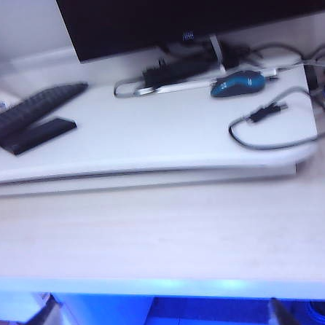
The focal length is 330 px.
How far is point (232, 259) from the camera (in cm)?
33.4
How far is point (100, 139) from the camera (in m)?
0.538
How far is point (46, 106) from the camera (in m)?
0.746
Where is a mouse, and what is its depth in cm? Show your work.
Location: (237, 84)
Edge pixels: (212, 87), (266, 79)
Apparent size = √((266 − 212)² + (87 − 79)²) = 55 px
Actual size ≈ 9.1 cm
Depth = focal length × actual size / apparent size = 330 × 9.1 / 55 = 54.6 cm
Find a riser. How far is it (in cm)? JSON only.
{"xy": [179, 138], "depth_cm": 47.1}
